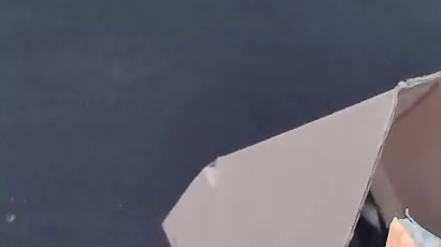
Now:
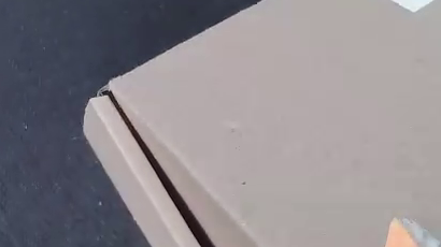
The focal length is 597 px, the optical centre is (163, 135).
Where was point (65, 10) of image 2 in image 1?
[165, 131]
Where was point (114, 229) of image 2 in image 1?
out of view
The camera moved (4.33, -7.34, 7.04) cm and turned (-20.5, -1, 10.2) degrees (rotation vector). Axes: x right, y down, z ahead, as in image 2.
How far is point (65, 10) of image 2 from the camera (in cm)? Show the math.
Same point in image 1: (165, 131)
Lens distortion: too large to triangulate
Estimated depth ≈ 28.2 cm
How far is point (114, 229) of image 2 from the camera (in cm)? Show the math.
Same point in image 1: out of view, so can't triangulate
Estimated depth ≈ 27.0 cm
